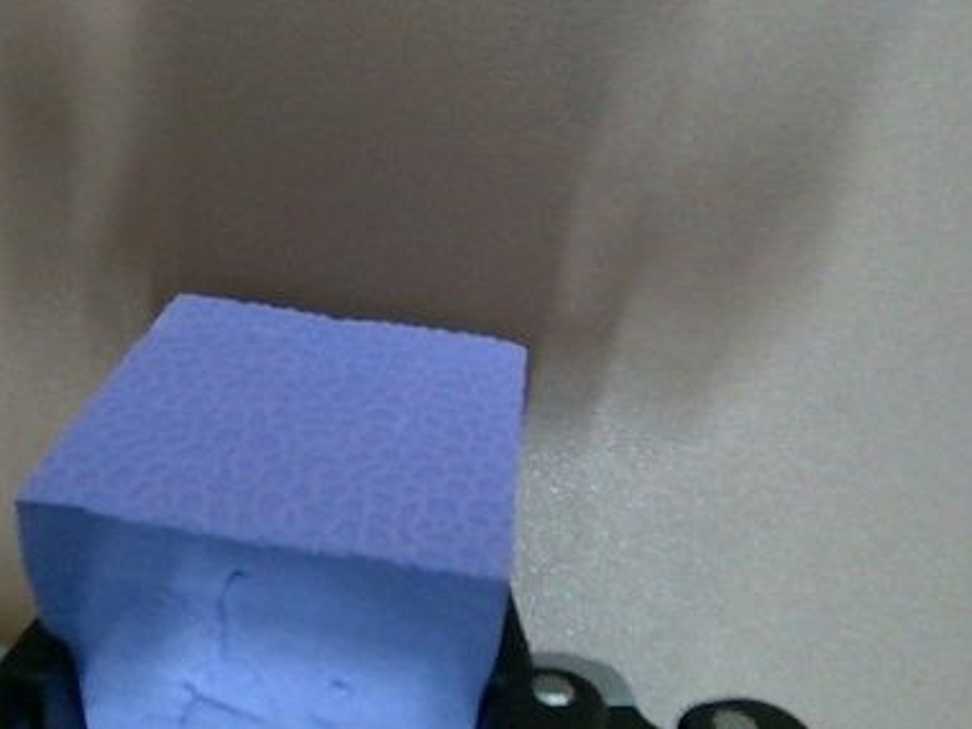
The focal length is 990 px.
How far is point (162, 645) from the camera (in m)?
0.12
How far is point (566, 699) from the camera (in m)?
0.11
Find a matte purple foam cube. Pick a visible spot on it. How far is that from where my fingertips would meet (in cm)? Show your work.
Where the fingertips would meet: at (291, 633), depth ≈ 16.4 cm
Matte purple foam cube: at (282, 530), depth ≈ 11.6 cm
Forward = object depth - fingertip depth = 11.6 - 16.4 = -4.8 cm
Right of the fingertips ≈ 0.2 cm
Down from the fingertips ≈ -3.1 cm
Straight-line distance = sqrt(forward^2 + right^2 + down^2) = sqrt((-4.8)^2 + 0.2^2 + (-3.1)^2) = 5.7 cm
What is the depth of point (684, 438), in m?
0.16
